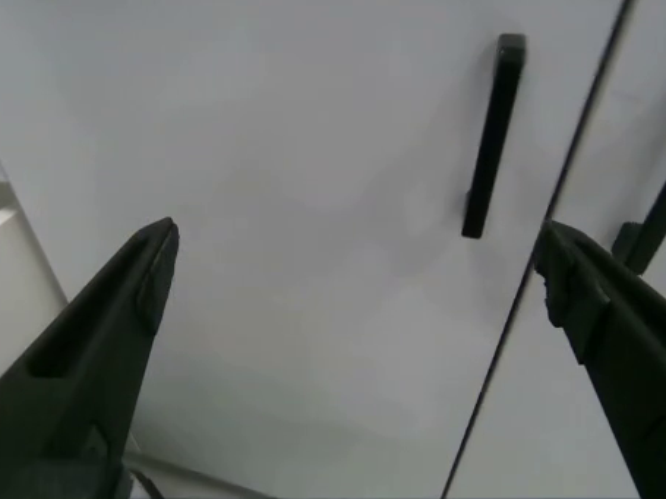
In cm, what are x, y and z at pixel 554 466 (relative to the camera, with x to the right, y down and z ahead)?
(18.7, 18.4, 40.7)

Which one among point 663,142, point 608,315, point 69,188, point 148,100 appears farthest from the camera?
point 69,188

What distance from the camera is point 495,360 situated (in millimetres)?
353

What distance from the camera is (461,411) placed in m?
0.396

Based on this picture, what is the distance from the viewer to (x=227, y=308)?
15.27 inches

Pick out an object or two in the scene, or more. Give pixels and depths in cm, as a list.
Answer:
- white cupboard doors [300,202]: 29.8 cm

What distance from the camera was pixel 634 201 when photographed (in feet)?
0.797

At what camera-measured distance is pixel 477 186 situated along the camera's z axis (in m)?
0.237

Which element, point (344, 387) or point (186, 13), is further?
point (344, 387)

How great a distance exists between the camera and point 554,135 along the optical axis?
233 mm

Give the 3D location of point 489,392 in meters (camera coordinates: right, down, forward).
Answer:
(0.120, 0.111, 0.372)

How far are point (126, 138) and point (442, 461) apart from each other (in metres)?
0.390

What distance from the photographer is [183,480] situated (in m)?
0.652

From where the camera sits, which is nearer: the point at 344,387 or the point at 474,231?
the point at 474,231

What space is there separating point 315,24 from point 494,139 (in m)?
0.100

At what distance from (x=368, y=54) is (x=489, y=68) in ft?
0.187

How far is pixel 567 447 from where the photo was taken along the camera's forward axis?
38.7 centimetres

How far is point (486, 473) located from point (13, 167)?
0.478 m
